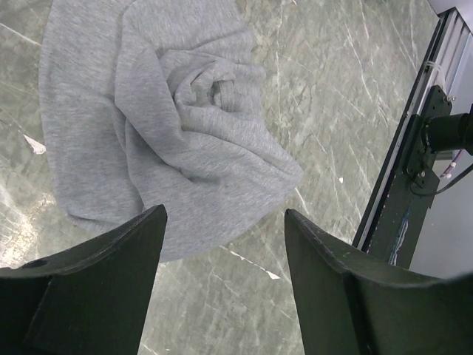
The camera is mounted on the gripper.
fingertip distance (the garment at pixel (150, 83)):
15.5 centimeters
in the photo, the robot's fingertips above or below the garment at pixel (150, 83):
below
